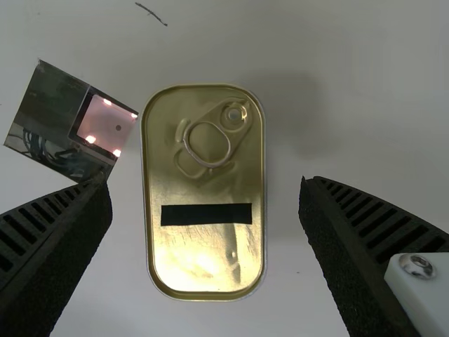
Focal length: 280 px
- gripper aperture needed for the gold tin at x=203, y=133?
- 56 mm
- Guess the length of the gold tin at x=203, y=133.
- 100 mm
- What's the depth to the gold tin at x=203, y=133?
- 124 mm
